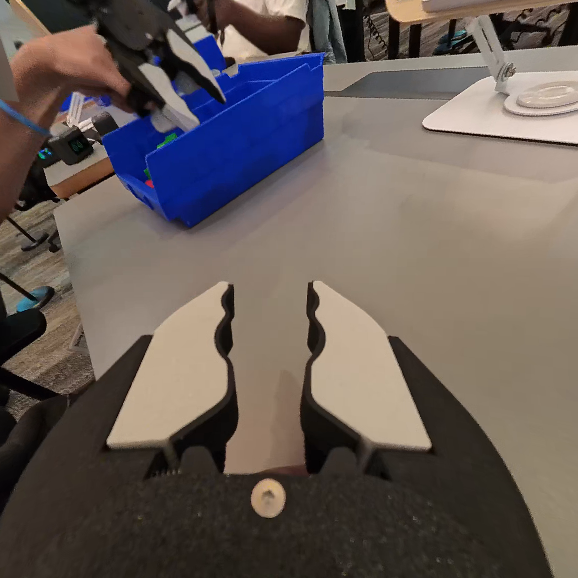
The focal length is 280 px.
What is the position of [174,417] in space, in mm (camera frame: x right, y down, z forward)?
(-28, 31, 63)

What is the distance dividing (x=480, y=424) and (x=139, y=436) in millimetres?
173

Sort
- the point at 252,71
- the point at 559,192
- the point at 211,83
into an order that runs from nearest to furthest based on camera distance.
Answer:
1. the point at 559,192
2. the point at 211,83
3. the point at 252,71

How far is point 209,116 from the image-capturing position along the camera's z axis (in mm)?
514

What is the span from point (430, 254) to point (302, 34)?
4.418 feet

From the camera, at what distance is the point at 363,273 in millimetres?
250

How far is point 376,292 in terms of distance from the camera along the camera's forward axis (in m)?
0.23

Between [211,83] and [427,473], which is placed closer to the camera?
[427,473]

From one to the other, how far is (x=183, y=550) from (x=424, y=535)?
0.126 feet

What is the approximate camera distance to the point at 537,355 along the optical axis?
0.17 metres

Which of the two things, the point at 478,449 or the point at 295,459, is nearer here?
the point at 478,449

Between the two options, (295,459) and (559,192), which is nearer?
(295,459)

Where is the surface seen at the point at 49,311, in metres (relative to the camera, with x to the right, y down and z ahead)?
(-1.503, 0.144, 1.638)

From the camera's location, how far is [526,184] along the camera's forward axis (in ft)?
0.91

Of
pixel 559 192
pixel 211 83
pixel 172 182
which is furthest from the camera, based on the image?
pixel 211 83

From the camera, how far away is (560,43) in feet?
6.03

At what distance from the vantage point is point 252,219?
0.36 meters

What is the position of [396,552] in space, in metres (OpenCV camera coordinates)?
(0.017, 0.041, 0.042)

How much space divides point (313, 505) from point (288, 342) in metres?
0.17

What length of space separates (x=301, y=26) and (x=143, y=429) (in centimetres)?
137.5

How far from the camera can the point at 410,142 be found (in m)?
0.39

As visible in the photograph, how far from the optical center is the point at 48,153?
73.1 cm

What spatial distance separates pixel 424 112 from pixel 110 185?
60.3cm
